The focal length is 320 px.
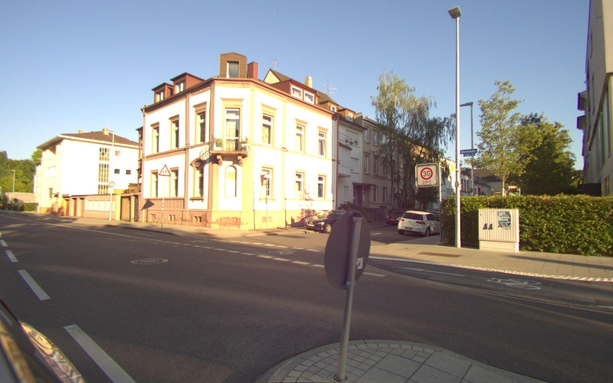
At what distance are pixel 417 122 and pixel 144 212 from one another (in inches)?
1245

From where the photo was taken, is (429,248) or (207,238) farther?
(207,238)

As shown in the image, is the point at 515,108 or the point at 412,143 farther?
the point at 412,143

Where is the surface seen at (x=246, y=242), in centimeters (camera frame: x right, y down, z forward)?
(-246, 224, 1426)

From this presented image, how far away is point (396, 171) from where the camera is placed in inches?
1478

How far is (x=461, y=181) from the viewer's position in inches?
465

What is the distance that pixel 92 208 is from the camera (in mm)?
35190

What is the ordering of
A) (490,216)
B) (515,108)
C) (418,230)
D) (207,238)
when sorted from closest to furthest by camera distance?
(490,216)
(515,108)
(207,238)
(418,230)

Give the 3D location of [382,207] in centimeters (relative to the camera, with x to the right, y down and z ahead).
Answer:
(959, 202, 3812)

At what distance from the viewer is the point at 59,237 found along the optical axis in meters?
14.6

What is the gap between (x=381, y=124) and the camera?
37.7 m

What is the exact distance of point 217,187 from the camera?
2028 centimetres

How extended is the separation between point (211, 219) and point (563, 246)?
17.3 meters

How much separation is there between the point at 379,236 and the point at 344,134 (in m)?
18.9

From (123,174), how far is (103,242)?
136 ft

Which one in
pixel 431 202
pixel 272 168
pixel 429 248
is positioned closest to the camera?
pixel 429 248

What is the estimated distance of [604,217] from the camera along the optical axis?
951cm

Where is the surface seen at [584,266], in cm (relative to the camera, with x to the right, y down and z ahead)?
(707, 187, 798)

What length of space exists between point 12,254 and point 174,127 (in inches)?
648

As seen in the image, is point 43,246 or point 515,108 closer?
point 43,246

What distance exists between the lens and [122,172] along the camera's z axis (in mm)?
49077

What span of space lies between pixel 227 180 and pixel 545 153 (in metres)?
19.6

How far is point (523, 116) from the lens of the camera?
12625 millimetres
